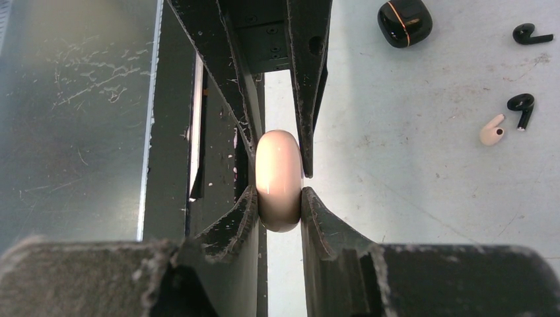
Operator: To center the gripper on the black earbud @ (521, 105), go left or right? Answer in JSON.
Robot: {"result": "right"}
Operator: Along the direction of approach, how far does the black earbud @ (521, 105) lie ahead of the tips (centimeters)? Answer in JSON.
Robot: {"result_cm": 10.9}
Operator: Fingertips: closer than 8cm to the beige earbud @ (492, 130)? Answer in JSON.
Robot: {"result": false}
Operator: Check the distance from my fingertips to the charging case @ (279, 178). Report lengths in centimeters. Answer in JSON.
Robot: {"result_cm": 1.8}
